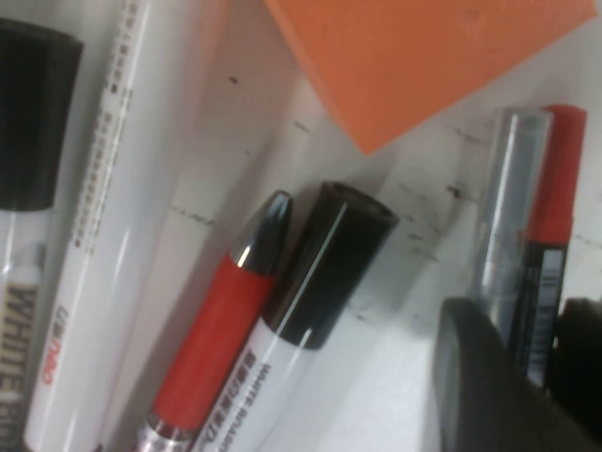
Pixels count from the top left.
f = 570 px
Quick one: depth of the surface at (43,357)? Around 11.3 centimetres.
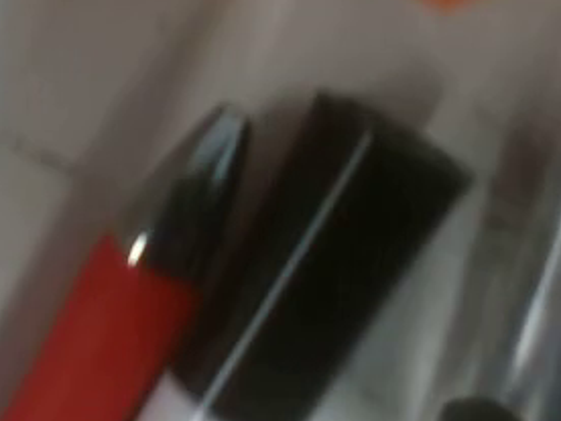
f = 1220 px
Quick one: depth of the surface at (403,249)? Around 11.6 centimetres.
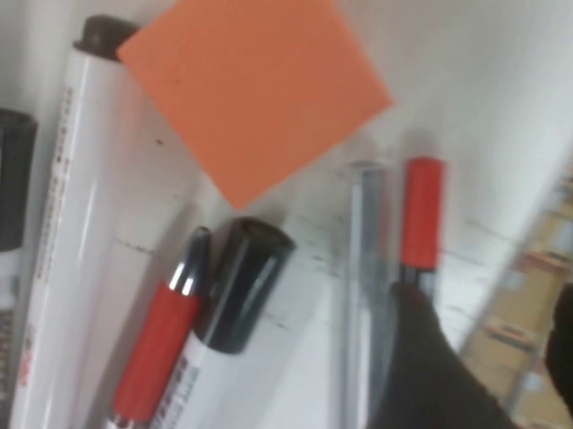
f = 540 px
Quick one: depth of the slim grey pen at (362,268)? Around 14.1 centimetres.
